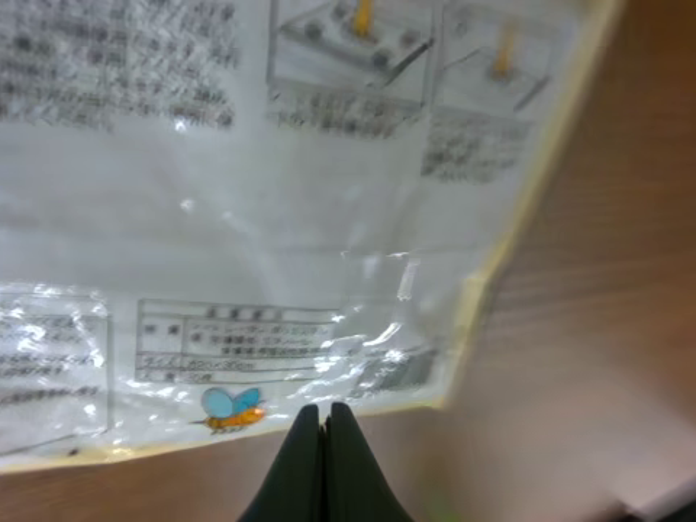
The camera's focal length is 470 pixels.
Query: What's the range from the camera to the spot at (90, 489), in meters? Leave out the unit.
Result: 0.152
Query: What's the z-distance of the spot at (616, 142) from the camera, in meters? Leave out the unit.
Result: 0.177
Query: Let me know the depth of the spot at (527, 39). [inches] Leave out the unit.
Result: 5.3
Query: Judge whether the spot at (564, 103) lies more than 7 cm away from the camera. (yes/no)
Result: Yes
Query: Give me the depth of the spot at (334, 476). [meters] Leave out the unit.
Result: 0.066
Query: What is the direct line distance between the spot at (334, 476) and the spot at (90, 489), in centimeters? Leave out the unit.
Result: 12.8
